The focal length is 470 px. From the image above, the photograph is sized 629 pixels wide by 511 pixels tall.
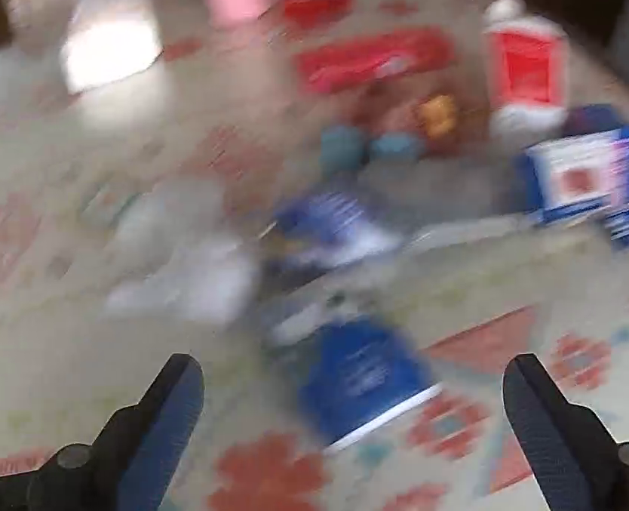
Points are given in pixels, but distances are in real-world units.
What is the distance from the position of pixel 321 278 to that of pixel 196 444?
11.2cm

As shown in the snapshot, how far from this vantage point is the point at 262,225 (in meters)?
0.28

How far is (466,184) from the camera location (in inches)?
10.17

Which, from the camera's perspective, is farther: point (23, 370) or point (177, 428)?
point (23, 370)

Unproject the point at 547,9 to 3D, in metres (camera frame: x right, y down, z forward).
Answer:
(0.773, -0.831, 1.262)

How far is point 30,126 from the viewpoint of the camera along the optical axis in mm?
388

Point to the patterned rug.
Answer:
(268, 489)

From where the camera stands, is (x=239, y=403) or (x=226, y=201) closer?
(x=239, y=403)

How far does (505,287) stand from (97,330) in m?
0.23

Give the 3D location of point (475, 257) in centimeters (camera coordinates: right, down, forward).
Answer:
(9.3, 0.1, 25.8)

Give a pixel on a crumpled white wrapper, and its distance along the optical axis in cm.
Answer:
(200,278), 22.5 cm

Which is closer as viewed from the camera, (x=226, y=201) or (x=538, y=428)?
(x=538, y=428)

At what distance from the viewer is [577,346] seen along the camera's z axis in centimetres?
21.5

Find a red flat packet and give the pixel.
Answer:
(373, 59)

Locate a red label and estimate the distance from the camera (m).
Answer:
[524, 66], 0.272 m

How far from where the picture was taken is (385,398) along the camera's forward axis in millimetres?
187

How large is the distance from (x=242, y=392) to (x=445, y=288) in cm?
12.1

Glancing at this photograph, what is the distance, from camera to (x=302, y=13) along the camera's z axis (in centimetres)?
45.1

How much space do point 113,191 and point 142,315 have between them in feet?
0.38

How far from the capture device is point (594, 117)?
27.6 cm

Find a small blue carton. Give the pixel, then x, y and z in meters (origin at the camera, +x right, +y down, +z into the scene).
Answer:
[366, 376], at (0.021, 0.051, 0.192)

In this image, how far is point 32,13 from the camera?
29.16 inches
